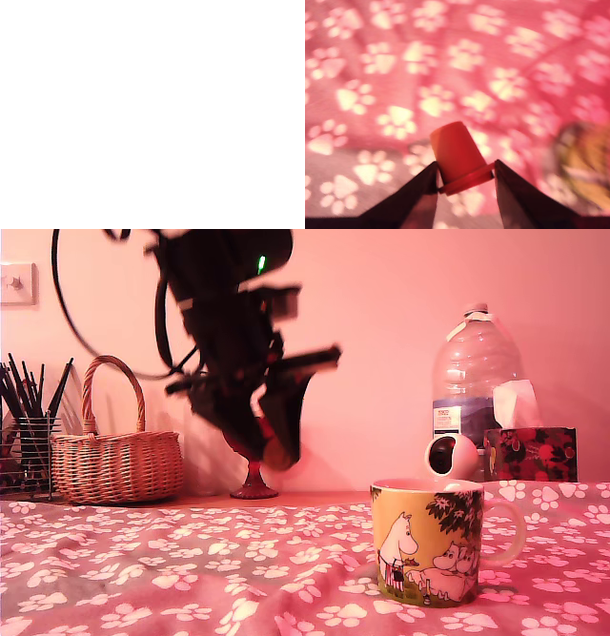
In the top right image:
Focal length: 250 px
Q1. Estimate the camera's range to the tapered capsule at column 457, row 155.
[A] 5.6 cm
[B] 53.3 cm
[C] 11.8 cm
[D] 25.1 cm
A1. [C]

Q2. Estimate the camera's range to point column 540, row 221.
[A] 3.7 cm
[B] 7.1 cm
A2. [B]

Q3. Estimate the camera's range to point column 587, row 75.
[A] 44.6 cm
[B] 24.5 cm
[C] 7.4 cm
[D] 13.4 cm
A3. [B]

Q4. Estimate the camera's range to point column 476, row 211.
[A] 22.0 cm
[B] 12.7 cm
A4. [A]

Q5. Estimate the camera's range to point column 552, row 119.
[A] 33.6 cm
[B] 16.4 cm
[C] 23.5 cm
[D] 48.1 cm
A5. [C]

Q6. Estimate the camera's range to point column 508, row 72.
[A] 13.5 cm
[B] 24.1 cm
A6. [B]

